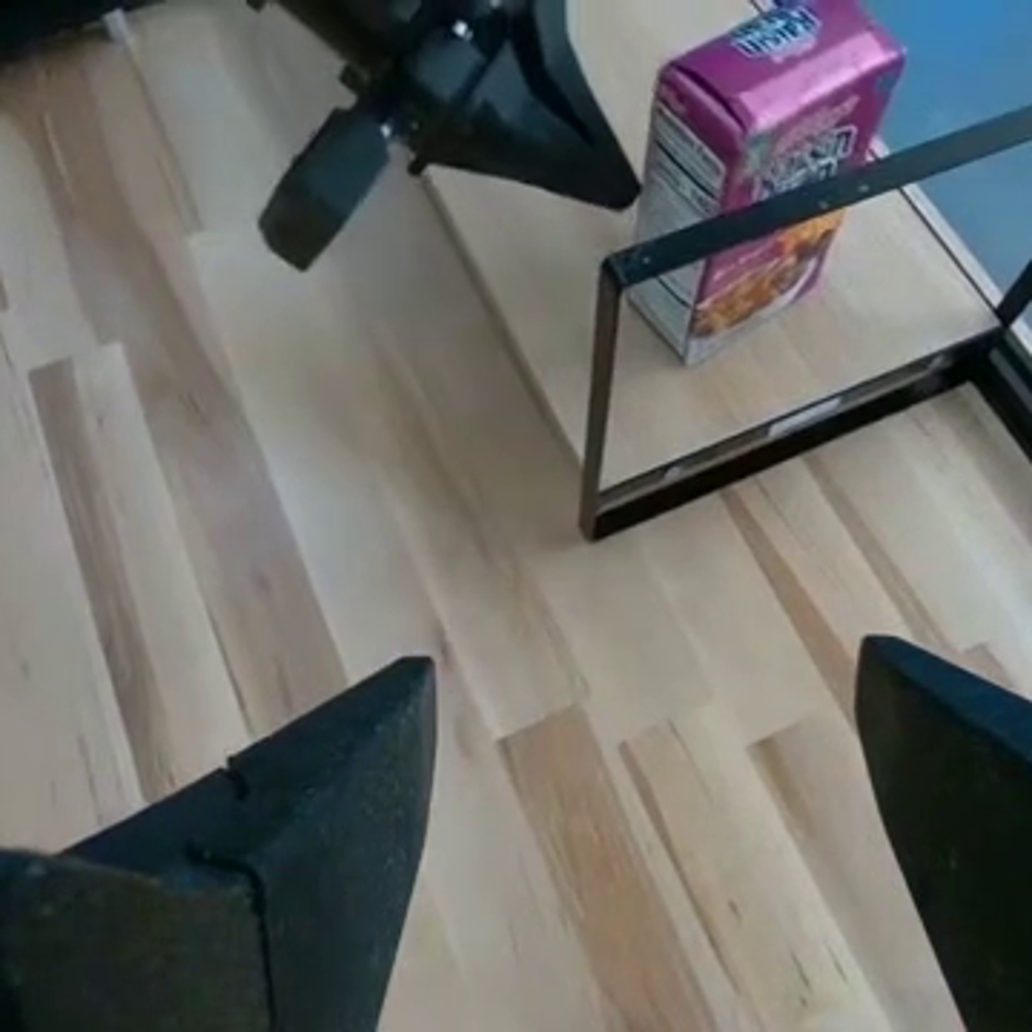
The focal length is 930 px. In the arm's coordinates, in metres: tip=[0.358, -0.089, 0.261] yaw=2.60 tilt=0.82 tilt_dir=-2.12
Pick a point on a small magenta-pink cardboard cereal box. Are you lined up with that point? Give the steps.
Small magenta-pink cardboard cereal box: pixel (769, 101)
Spot straight below the gripper: (589, 880)
Offset right in the image: about 0.052 m
Offset up in the image: about 0.208 m
Image right, in the arm's axes = (cos(yaw), sin(yaw)) = (cos(2.60), sin(2.60)) = (-0.857, 0.516)
Image up, in the arm's axes = (-sin(yaw), cos(yaw)) = (-0.516, -0.857)
Move = offset right * image right + offset up * image up = 0.052 * (-0.857, 0.516) + 0.208 * (-0.516, -0.857) = (-0.152, -0.151) m
Target = tip + move = (0.358, -0.089) + (-0.152, -0.151) = (0.206, -0.240) m
Length of the move = sqrt((-0.152)^2 + (-0.151)^2) = 0.214 m
Lined up (within 0.02 m)? 0.214 >= 0.02, so no
